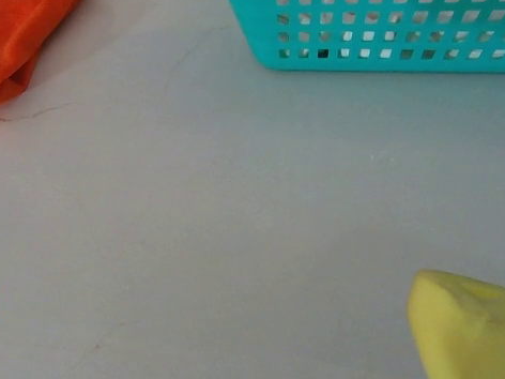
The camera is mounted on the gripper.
Operator: Break down the path from the hand to the basket near [368, 0] into its three gripper-frame parts. Round it.
Robot: 3 inches right, 2 inches up, 5 inches forward
